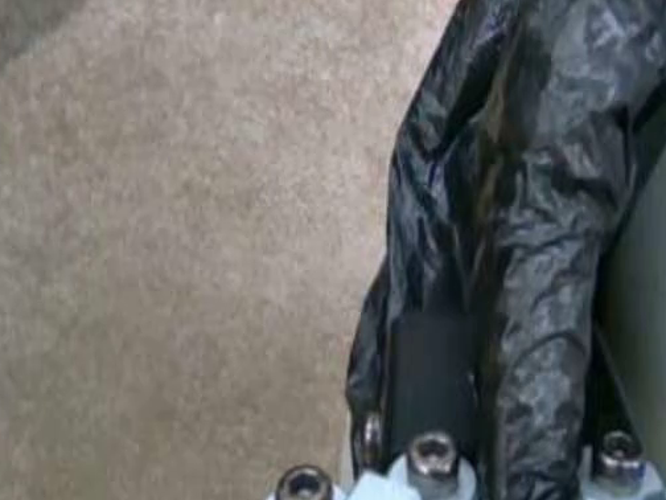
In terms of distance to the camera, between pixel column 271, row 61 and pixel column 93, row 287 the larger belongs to pixel column 271, row 61.
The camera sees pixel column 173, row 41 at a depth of 21 inches.
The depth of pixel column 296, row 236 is 19 inches.
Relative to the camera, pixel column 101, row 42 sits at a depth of 21 inches.
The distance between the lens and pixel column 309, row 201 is 20 inches.
